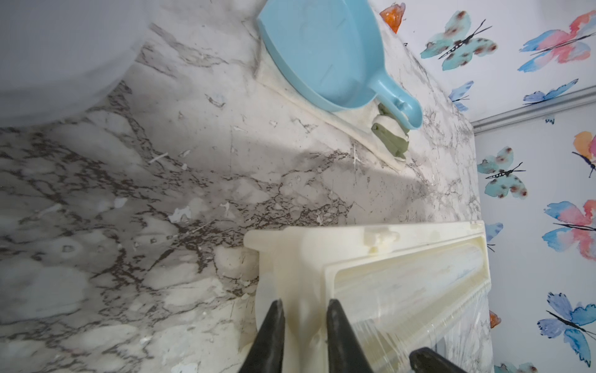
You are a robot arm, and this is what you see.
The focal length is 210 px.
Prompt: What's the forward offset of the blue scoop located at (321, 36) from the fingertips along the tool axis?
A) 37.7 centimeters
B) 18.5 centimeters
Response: B

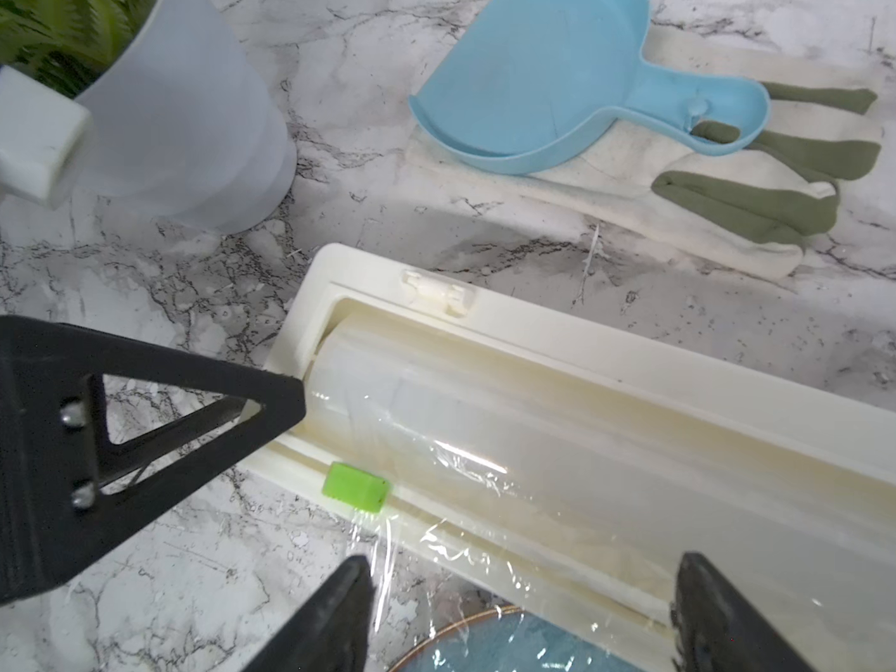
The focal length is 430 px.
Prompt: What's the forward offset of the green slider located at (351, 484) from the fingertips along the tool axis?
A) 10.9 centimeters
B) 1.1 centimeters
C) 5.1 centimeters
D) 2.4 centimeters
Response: C

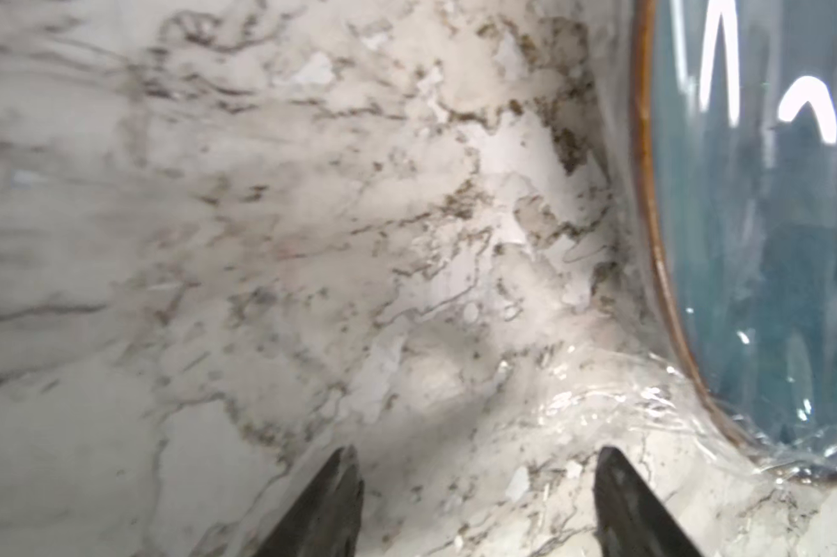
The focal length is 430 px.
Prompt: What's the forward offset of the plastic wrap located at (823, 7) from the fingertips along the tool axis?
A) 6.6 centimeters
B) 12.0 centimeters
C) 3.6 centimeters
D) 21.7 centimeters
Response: A

